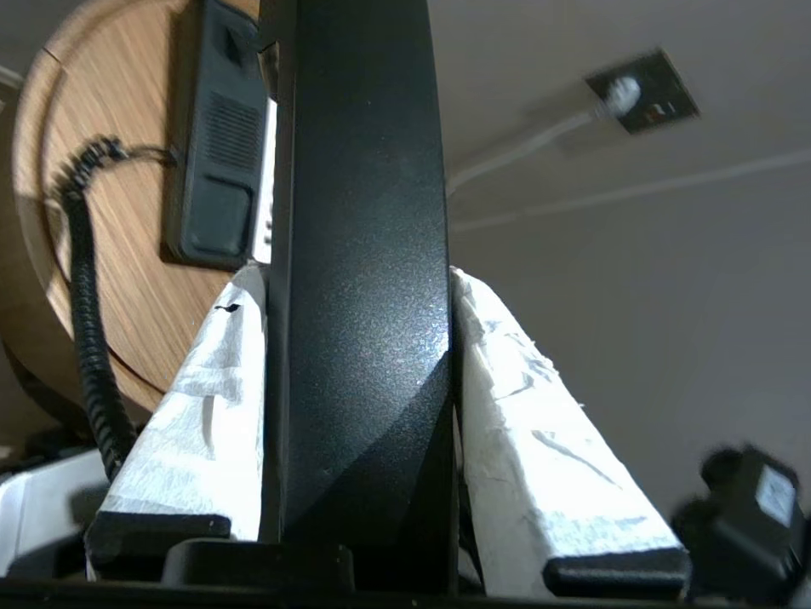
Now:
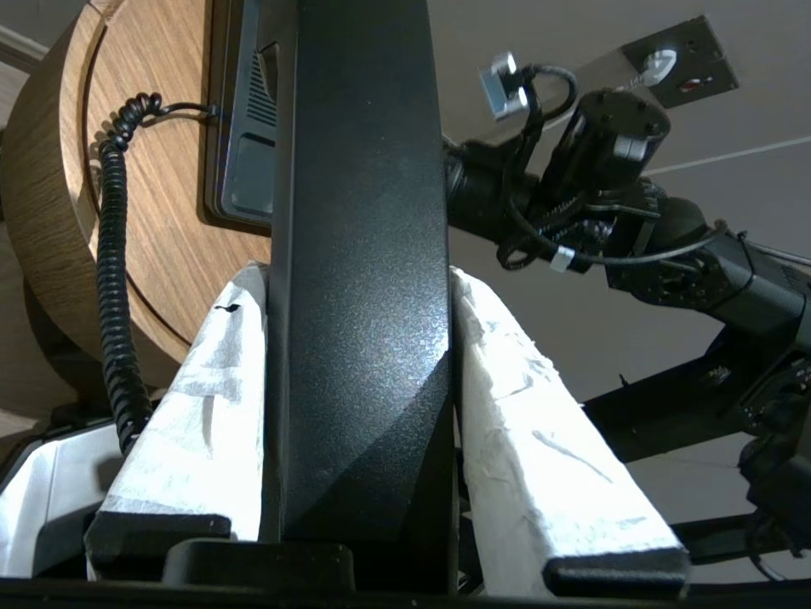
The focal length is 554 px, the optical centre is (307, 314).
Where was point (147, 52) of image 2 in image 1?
[107, 96]
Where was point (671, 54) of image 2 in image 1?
[632, 84]
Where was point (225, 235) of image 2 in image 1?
[188, 274]
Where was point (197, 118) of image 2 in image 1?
[158, 160]
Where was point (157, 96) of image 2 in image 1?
[116, 139]
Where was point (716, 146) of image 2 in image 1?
[681, 171]
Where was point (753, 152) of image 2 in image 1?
[717, 176]
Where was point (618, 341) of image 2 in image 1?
[591, 361]
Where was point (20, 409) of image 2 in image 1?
out of view
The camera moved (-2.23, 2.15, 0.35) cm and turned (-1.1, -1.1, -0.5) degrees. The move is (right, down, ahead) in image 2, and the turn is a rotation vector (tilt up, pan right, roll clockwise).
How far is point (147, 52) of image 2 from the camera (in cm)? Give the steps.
Same point in image 1: (107, 96)
Lens distortion: small
With the camera's turn undone = (107, 96) rotated by (1.1, 1.1, 0.5) degrees = (119, 83)
Disparity in y = 83 - 52 = 31 px
Pixels from centre = 83 - 314 = -231 px
Depth = (focal length * move down - pixels from centre * move ahead) / disparity = (554 * 2.15 - (-231) * 0.35) / 31 = (1191.1 - (-80.85)) / 31 = 1271.95 / 31 = 41.0 cm
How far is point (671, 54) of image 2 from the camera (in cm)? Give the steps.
Same point in image 1: (632, 84)
Lens distortion: small
With the camera's turn undone = (632, 84) rotated by (1.1, 1.1, 0.5) degrees = (651, 72)
Disparity in x = 651 - 671 = -20 px
Pixels from centre = 651 - 307 = 344 px
Depth = (focal length * move right - pixels from centre * move ahead) / disparity = (554 * (-2.23) - 344 * 0.35) / (-20) = (-1235.42 - 120.4) / (-20) = -1355.82 / (-20) = 67.8 cm
